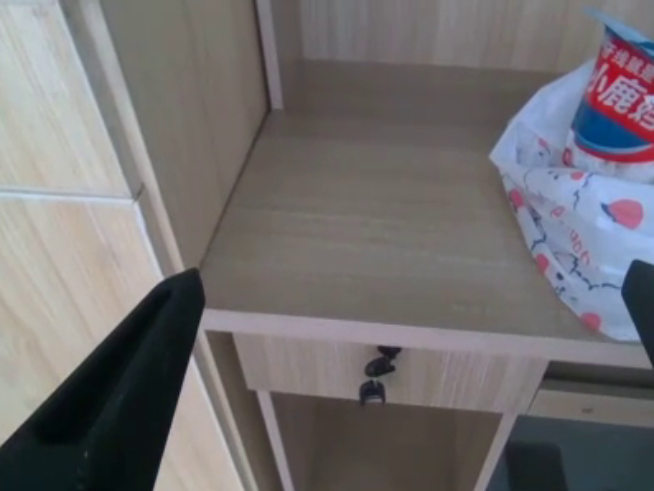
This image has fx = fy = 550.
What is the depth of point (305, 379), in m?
0.535
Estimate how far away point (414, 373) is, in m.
0.508
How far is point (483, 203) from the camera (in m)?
0.541
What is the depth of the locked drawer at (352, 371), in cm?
51.9
